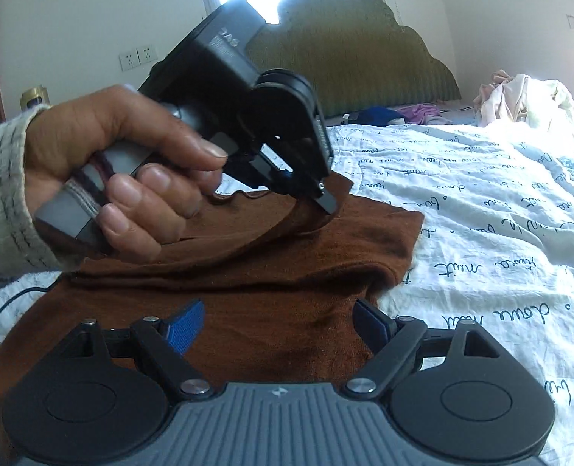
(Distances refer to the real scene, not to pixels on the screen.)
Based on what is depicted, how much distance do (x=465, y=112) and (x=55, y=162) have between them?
168.1cm

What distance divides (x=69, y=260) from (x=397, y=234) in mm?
263

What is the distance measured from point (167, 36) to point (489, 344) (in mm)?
1420

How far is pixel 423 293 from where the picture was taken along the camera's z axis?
196 mm

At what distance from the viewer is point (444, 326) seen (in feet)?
0.542

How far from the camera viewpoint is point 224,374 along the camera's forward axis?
6.31 inches

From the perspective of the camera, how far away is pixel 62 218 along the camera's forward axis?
0.360 feet

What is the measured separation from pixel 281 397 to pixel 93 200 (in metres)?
0.135

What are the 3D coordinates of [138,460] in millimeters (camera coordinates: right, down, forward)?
(-25, 38, 31)

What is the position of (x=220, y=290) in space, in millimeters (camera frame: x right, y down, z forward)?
(-58, 50, 242)

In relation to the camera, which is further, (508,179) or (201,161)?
(508,179)

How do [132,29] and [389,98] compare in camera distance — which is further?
[389,98]

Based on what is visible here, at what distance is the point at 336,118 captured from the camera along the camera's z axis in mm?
1347

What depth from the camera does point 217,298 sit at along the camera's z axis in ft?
0.764

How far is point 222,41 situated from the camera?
0.481 feet

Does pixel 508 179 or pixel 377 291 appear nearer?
pixel 377 291

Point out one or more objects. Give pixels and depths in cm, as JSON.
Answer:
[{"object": "wall sockets", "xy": [137, 58], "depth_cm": 94.5}, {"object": "green headboard", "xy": [358, 59], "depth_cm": 131.4}, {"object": "garment", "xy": [267, 293], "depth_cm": 22.6}]

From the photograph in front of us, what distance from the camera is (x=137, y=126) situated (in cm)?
13.2
